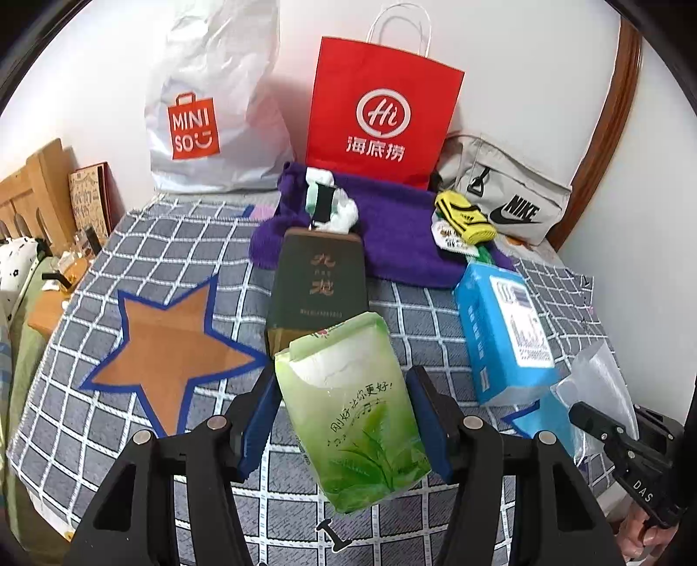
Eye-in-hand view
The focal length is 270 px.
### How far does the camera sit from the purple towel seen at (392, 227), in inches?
15.6 in.

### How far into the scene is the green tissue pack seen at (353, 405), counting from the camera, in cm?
9.6 cm.

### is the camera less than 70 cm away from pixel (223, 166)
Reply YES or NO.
YES.

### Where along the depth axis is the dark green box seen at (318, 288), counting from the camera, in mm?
211 mm.

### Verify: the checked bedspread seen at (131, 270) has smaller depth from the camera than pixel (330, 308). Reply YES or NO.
NO.

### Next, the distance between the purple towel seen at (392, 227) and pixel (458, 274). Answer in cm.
13.7 cm.

